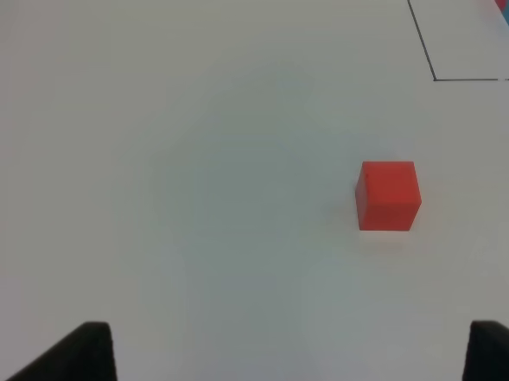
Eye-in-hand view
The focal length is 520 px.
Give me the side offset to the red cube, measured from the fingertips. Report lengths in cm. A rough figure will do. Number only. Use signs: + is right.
8
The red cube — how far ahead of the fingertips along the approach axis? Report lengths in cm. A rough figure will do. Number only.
26
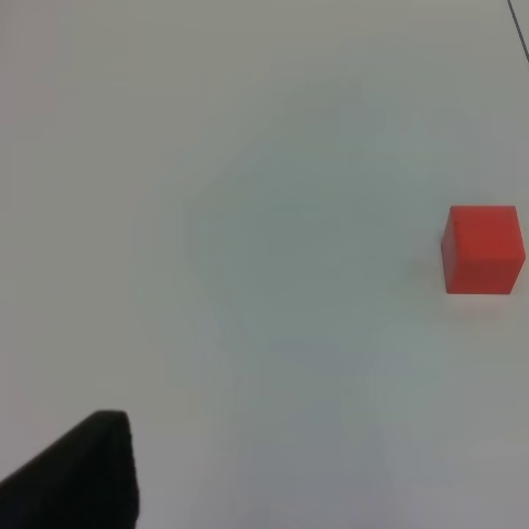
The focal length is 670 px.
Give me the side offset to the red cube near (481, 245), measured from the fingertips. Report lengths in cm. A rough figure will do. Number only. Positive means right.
8
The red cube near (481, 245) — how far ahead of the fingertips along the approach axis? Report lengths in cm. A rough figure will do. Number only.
26
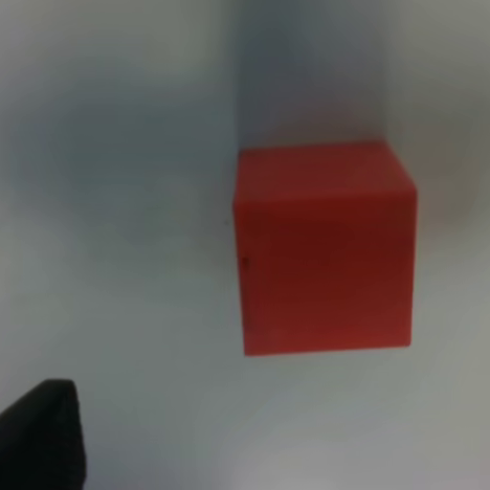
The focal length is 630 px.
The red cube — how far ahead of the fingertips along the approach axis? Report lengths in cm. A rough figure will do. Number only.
3
